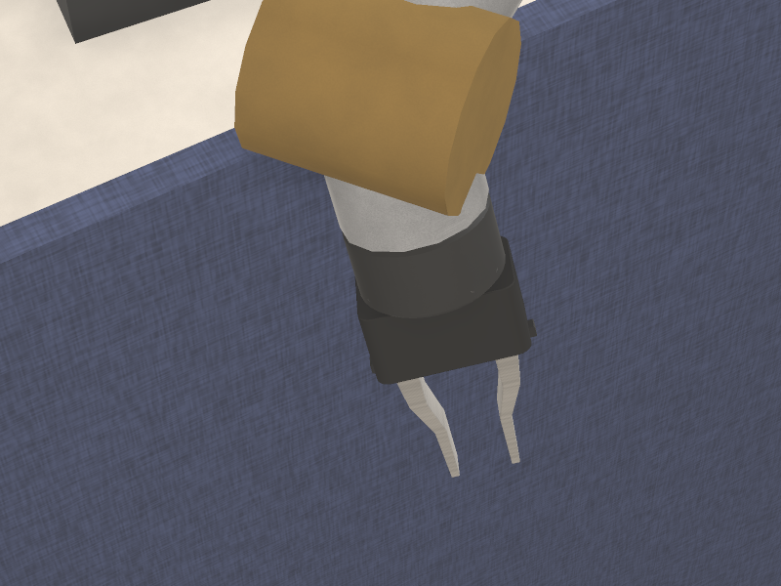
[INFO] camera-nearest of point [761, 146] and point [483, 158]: Point [483, 158].
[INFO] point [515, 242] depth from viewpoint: 1.2 m.
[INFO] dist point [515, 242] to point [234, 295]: 0.2 m.
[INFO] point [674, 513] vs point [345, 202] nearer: Point [345, 202].
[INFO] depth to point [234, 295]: 1.1 m.
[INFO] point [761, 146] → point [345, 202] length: 0.4 m.
